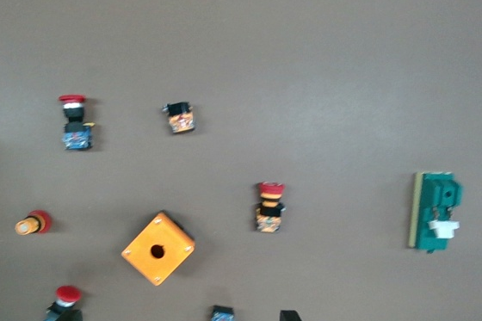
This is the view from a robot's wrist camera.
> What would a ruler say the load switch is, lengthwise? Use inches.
4.9 in.
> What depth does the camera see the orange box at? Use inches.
19.1 in.
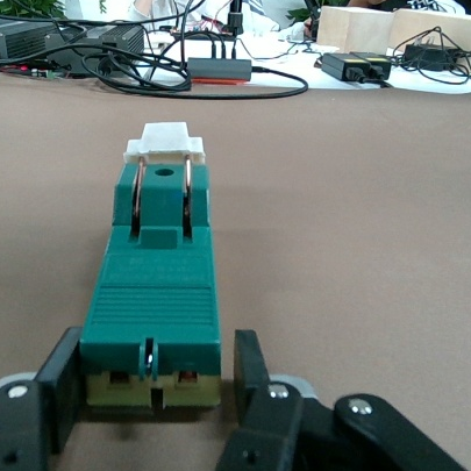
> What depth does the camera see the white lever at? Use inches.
8.8 in.
